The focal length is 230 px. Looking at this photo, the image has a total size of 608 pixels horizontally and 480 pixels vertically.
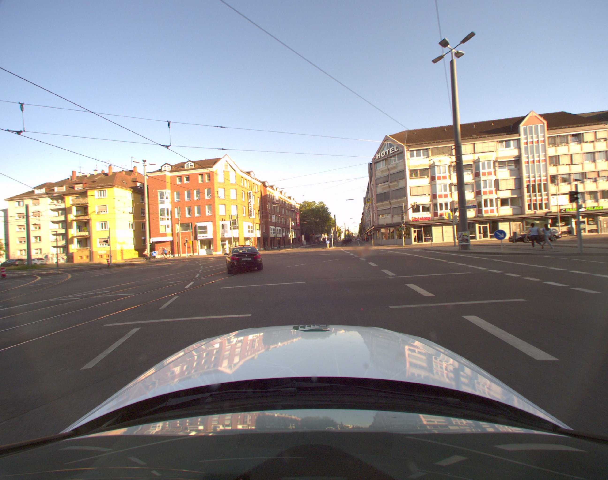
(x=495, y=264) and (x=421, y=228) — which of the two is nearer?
(x=495, y=264)

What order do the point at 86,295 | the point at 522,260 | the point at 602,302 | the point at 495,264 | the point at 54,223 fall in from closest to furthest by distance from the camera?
1. the point at 602,302
2. the point at 86,295
3. the point at 495,264
4. the point at 522,260
5. the point at 54,223

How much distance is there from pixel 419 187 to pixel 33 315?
139ft

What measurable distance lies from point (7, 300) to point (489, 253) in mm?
22708

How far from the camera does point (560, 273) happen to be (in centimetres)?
742

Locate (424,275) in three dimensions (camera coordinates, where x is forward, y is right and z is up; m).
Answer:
(8.46, 4.31, -1.34)

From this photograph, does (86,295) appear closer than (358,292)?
No

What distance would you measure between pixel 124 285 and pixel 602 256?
22.4 m

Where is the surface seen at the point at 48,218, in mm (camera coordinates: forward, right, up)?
(50840, -58093, 4428)

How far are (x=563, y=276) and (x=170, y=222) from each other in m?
52.5

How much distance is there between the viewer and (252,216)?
164ft

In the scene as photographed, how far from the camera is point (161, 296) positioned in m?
7.55

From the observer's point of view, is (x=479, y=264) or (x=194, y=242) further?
(x=194, y=242)

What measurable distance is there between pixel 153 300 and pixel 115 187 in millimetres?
52869

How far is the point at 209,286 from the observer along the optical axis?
878cm

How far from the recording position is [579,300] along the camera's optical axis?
190 inches

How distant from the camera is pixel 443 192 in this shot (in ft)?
122

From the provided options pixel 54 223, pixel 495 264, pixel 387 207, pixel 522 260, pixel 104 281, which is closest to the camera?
pixel 495 264

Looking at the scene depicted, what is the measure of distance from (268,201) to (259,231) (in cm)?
1061

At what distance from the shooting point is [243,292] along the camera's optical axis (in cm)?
740

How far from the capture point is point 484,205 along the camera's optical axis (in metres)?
36.4

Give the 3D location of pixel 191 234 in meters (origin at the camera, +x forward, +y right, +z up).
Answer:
(45.16, -23.26, 0.71)

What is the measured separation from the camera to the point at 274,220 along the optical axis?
64039 millimetres
